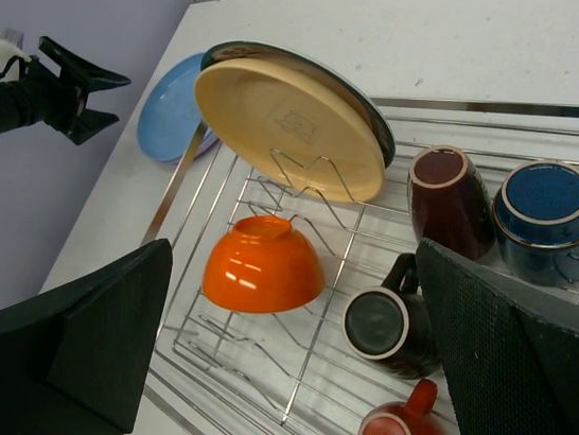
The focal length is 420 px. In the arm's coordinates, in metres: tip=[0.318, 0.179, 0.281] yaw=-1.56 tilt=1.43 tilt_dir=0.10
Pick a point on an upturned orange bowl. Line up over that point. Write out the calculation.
Upturned orange bowl: at (262, 266)
Spot straight below the gripper: (461, 343)
Offset right in the image: about -0.126 m
Offset up in the image: about 0.057 m
Image right, in the arm's axes = (cos(yaw), sin(yaw)) = (cos(-1.56), sin(-1.56)) = (0.011, -1.000)
Image up, in the arm's axes = (-sin(yaw), cos(yaw)) = (1.000, 0.011)
Move = offset right * image right + offset up * image up = -0.126 * (0.011, -1.000) + 0.057 * (1.000, 0.011) = (0.056, 0.127) m
New position = tip + move = (0.318, 0.179) + (0.056, 0.127) = (0.374, 0.306) m
Distance to move = sqrt(0.056^2 + 0.127^2) = 0.139 m
Already lined up (within 0.02 m)? 0.139 >= 0.02, so no
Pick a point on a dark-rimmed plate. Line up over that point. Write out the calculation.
Dark-rimmed plate: at (265, 50)
Spot straight below the gripper: (461, 343)
Offset right in the image: about -0.060 m
Offset up in the image: about 0.185 m
Image right, in the arm's axes = (cos(yaw), sin(yaw)) = (cos(-1.56), sin(-1.56)) = (0.011, -1.000)
Image up, in the arm's axes = (-sin(yaw), cos(yaw)) = (1.000, 0.011)
Move = offset right * image right + offset up * image up = -0.060 * (0.011, -1.000) + 0.185 * (1.000, 0.011) = (0.184, 0.062) m
New position = tip + move = (0.318, 0.179) + (0.184, 0.062) = (0.502, 0.241) m
Distance to move = sqrt(0.184^2 + 0.062^2) = 0.194 m
Already lined up (within 0.02 m)? 0.194 >= 0.02, so no
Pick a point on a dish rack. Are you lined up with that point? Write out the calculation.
Dish rack: at (199, 327)
Spot straight below the gripper: (461, 343)
Offset right in the image: about -0.294 m
Offset up in the image: about 0.043 m
Image right, in the arm's axes = (cos(yaw), sin(yaw)) = (cos(-1.56), sin(-1.56)) = (0.011, -1.000)
Image up, in the arm's axes = (-sin(yaw), cos(yaw)) = (1.000, 0.011)
Move = offset right * image right + offset up * image up = -0.294 * (0.011, -1.000) + 0.043 * (1.000, 0.011) = (0.040, 0.294) m
New position = tip + move = (0.318, 0.179) + (0.040, 0.294) = (0.358, 0.473) m
Distance to move = sqrt(0.040^2 + 0.294^2) = 0.297 m
Lined up (within 0.02 m)? 0.297 >= 0.02, so no
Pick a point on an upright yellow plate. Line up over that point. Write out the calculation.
Upright yellow plate: at (292, 122)
Spot straight below the gripper: (461, 343)
Offset right in the image: about -0.093 m
Offset up in the image: about 0.190 m
Image right, in the arm's axes = (cos(yaw), sin(yaw)) = (cos(-1.56), sin(-1.56)) = (0.011, -1.000)
Image up, in the arm's axes = (-sin(yaw), cos(yaw)) = (1.000, 0.011)
Move = offset right * image right + offset up * image up = -0.093 * (0.011, -1.000) + 0.190 * (1.000, 0.011) = (0.189, 0.095) m
New position = tip + move = (0.318, 0.179) + (0.189, 0.095) = (0.507, 0.274) m
Distance to move = sqrt(0.189^2 + 0.095^2) = 0.212 m
Already lined up (within 0.02 m)? 0.212 >= 0.02, so no
